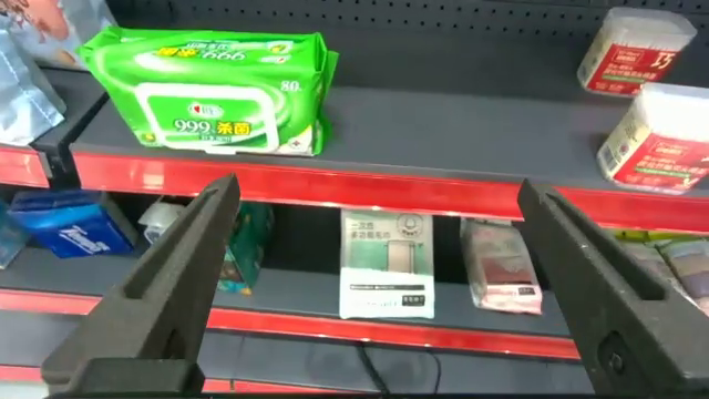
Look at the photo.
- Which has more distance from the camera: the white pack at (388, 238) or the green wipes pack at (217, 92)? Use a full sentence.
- Given the green wipes pack at (217, 92) and the white pack at (388, 238), the farther one from the lens is the white pack.
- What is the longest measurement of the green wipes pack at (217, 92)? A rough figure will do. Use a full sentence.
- Physically, the green wipes pack at (217, 92) is about 180 mm in length.
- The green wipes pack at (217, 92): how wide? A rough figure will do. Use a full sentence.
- The green wipes pack at (217, 92) is approximately 105 mm in width.
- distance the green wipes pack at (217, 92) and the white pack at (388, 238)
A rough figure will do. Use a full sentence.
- The actual distance between the green wipes pack at (217, 92) and the white pack at (388, 238) is close to 422 mm.
